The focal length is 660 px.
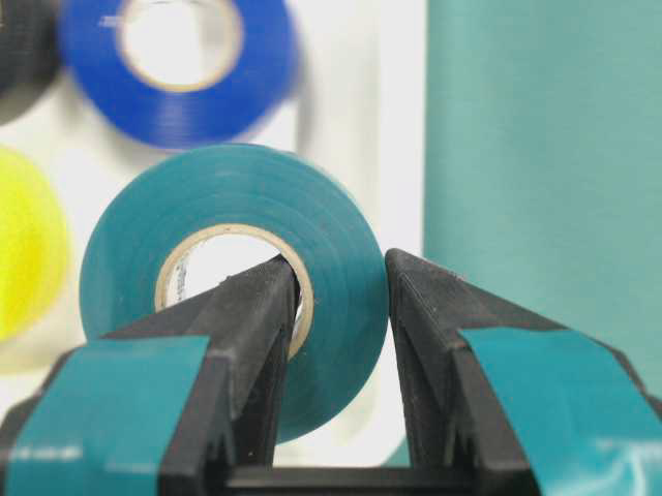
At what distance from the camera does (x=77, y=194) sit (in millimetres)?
232

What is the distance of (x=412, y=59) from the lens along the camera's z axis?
18.8 centimetres

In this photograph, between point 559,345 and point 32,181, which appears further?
point 32,181

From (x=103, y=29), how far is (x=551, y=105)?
0.151 m

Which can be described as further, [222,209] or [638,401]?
[222,209]

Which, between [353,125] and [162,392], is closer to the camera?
[162,392]

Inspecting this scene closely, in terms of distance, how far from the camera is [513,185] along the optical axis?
0.225m

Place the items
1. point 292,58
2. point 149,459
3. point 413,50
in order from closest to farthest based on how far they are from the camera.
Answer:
point 149,459 < point 413,50 < point 292,58

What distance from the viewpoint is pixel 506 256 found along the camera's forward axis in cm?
22.6

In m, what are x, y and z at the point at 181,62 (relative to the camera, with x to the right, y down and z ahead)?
(-0.045, -0.058, 0.211)

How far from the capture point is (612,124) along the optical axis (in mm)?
224

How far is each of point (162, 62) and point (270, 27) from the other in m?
0.036

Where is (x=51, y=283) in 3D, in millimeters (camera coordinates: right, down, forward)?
(-91, 14, 222)

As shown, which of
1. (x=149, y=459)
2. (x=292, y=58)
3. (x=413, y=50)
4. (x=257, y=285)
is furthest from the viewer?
(x=292, y=58)

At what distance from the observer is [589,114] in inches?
8.82

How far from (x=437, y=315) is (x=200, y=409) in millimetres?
42

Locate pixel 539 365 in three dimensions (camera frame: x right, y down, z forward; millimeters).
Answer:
(26, 15, 79)

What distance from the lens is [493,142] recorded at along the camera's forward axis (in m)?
0.226

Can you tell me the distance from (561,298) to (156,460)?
0.189m

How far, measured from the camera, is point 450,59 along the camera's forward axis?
226 millimetres

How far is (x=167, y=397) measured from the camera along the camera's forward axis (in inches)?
2.84

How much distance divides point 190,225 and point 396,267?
0.041 m

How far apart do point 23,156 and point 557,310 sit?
0.193 meters
